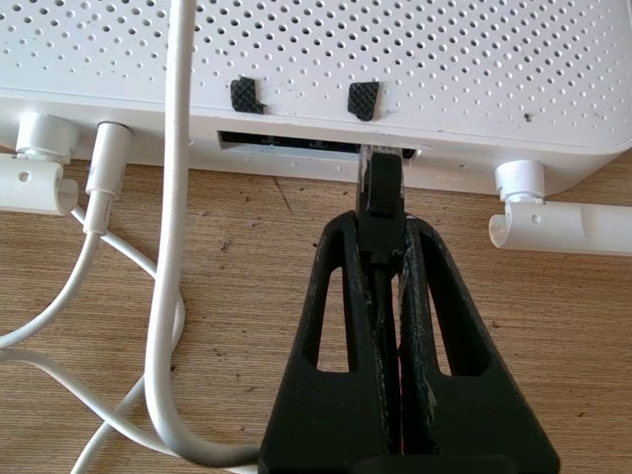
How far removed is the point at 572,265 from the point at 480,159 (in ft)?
0.183

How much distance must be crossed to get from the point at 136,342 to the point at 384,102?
10.2cm

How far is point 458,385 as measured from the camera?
0.258 ft

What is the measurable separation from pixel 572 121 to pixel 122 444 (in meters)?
0.161

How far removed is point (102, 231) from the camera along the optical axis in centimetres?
13.9

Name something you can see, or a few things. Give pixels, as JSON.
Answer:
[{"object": "ethernet cable", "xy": [382, 191]}]

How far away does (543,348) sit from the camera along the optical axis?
0.153 m

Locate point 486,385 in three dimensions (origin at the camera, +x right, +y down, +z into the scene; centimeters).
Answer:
(2.9, 2.5, 7.9)

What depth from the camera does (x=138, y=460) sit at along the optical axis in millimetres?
135

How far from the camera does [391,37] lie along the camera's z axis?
0.142 metres

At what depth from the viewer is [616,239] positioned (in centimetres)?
13.7

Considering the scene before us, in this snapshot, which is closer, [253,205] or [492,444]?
[492,444]

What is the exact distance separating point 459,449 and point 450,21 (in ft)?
0.412

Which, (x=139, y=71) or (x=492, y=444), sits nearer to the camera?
(x=492, y=444)

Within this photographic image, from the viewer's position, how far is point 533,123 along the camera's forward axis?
0.137 meters

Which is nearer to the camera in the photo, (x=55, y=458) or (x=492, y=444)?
(x=492, y=444)

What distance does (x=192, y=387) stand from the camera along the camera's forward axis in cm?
14.2

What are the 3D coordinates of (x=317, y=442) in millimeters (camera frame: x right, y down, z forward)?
(0, 31, 70)
